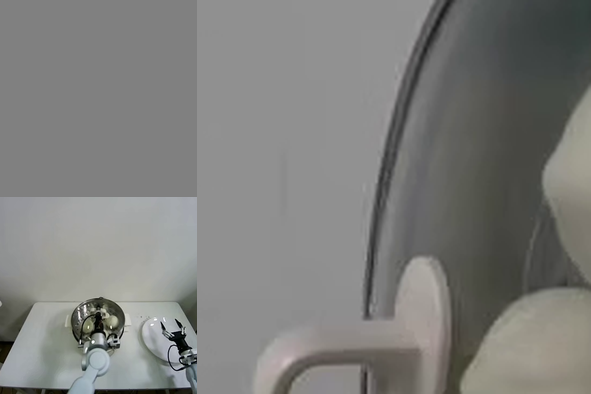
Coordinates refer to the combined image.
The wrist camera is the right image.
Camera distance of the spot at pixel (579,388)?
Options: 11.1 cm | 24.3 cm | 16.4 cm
24.3 cm
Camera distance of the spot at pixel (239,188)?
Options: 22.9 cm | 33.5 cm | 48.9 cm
48.9 cm
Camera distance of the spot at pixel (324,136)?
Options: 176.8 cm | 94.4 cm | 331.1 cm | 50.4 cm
50.4 cm
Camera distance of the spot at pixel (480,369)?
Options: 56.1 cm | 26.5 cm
26.5 cm
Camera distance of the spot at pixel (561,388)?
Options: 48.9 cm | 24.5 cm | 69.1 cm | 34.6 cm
24.5 cm
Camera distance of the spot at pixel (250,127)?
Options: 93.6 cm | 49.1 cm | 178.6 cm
49.1 cm
